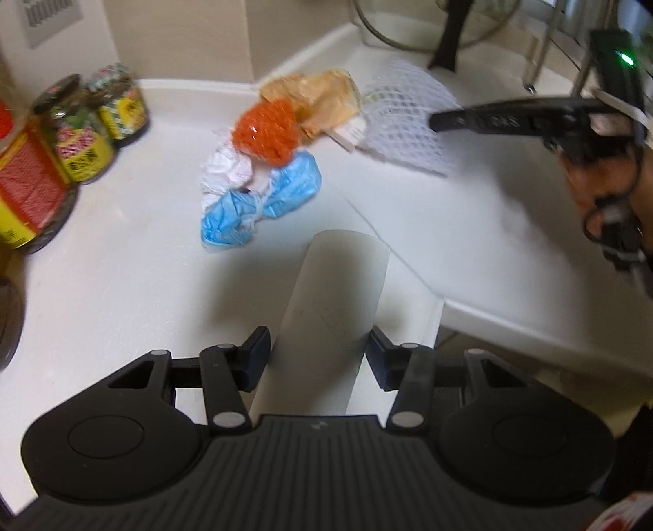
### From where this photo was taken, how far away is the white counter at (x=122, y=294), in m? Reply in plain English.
It's roughly 0.209 m from the lens.

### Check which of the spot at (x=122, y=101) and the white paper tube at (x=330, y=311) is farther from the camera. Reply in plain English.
The spot at (x=122, y=101) is further.

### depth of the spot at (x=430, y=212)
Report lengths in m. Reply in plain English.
Approximately 0.252 m.

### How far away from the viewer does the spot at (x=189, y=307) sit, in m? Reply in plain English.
About 0.205 m.

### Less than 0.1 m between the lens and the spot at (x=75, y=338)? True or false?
false

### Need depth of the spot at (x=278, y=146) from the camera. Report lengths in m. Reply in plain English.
0.212 m or so.

